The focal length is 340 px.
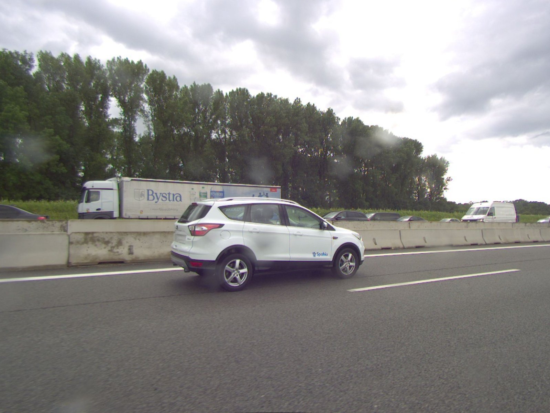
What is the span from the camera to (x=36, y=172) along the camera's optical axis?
55.4 metres

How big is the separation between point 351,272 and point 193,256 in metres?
4.12

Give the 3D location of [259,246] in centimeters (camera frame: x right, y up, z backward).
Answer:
(-30, -74, -644)

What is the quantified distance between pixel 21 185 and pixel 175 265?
231 feet

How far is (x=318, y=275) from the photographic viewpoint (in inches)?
304

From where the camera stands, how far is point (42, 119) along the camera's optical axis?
192 ft

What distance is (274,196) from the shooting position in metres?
31.7

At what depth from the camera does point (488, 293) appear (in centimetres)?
629

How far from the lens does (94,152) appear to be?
6727 cm

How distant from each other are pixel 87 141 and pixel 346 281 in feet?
262

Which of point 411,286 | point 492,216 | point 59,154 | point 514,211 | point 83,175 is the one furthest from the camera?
point 83,175

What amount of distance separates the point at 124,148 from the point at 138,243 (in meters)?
81.5

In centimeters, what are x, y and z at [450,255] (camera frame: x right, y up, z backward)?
(596, -162, -1145)

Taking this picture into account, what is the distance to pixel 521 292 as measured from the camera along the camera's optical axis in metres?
6.35

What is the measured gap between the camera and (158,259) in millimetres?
5549

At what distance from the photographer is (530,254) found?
1248cm

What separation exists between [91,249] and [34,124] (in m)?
80.1

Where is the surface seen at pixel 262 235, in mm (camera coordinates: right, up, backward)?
(-233, -532, -6511)

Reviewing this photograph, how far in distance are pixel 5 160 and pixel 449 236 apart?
69.0 meters

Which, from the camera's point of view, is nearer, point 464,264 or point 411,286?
point 411,286

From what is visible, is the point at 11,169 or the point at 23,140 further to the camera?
the point at 23,140

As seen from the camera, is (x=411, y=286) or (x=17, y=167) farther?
(x=17, y=167)

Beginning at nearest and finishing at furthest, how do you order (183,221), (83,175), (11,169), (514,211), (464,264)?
(183,221), (464,264), (514,211), (11,169), (83,175)
